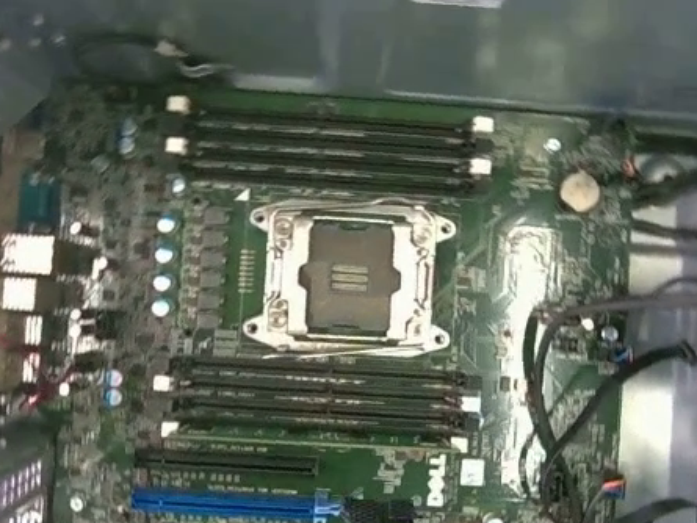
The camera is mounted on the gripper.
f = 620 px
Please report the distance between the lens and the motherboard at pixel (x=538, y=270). roughly 32 cm
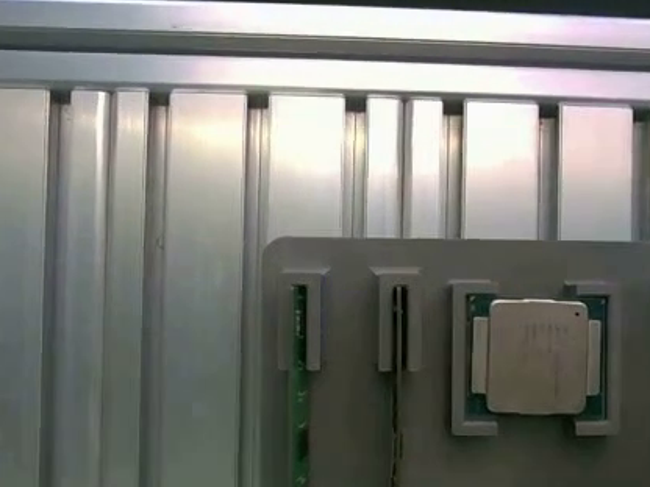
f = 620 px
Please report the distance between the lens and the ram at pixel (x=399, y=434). roughly 22 cm
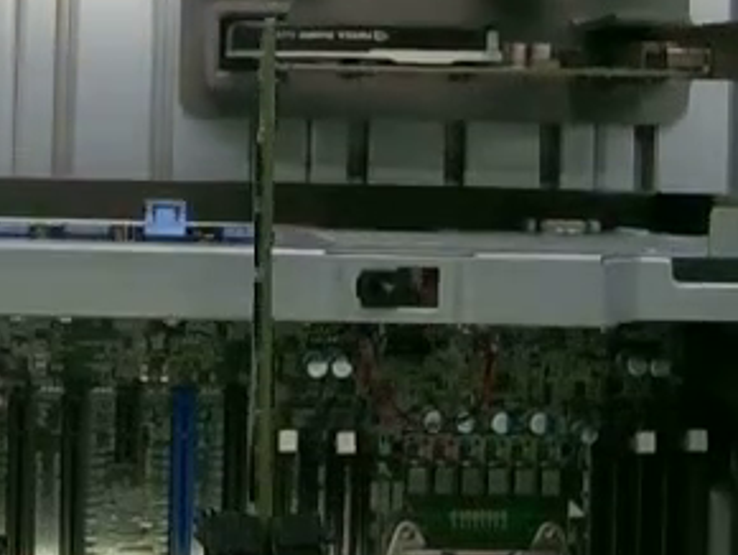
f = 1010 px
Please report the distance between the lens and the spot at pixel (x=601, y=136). roughly 43 cm
